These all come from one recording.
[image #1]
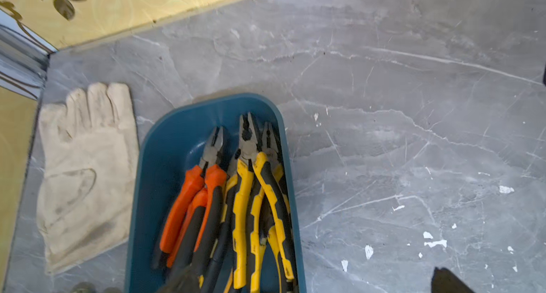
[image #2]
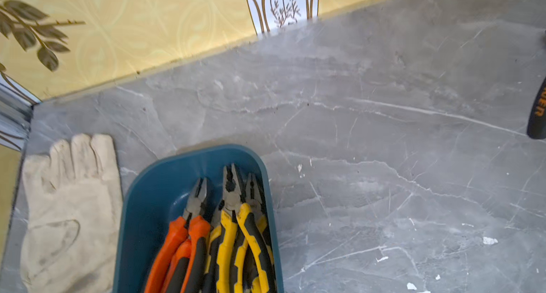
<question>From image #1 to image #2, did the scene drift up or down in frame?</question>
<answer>down</answer>
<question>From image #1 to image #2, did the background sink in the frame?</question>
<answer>yes</answer>
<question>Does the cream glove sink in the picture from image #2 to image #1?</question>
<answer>no</answer>
